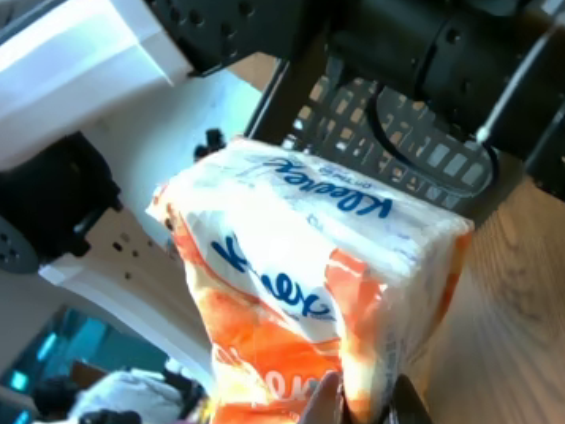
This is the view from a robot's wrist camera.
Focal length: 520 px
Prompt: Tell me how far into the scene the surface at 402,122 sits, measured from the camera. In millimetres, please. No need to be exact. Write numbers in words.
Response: Five hundred two millimetres

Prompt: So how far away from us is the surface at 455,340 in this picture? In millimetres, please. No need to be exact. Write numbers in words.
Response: Four hundred eighty-one millimetres

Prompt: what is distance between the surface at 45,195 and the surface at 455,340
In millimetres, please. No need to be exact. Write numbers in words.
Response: Three hundred sixty-nine millimetres

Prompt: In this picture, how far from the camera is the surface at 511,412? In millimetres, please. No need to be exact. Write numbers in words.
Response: Three hundred fifty-two millimetres

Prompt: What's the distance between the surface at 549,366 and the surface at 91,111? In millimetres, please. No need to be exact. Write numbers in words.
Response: Three hundred thirty-five millimetres

